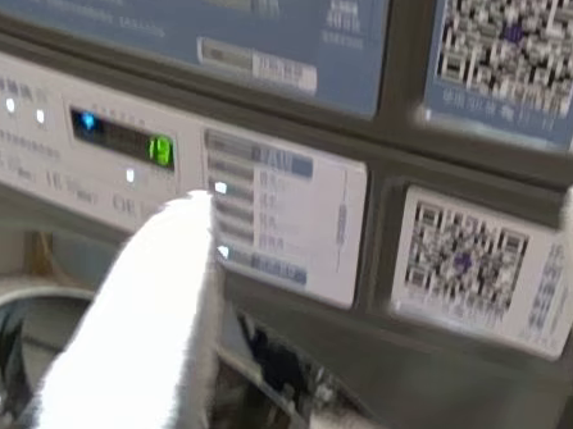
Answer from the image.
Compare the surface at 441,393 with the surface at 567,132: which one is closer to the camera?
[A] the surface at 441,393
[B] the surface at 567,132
[B] the surface at 567,132
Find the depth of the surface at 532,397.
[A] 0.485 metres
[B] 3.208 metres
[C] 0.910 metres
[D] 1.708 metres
[A] 0.485 metres
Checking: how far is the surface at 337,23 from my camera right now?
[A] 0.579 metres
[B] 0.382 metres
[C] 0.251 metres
[B] 0.382 metres
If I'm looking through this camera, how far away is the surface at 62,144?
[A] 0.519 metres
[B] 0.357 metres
[A] 0.519 metres
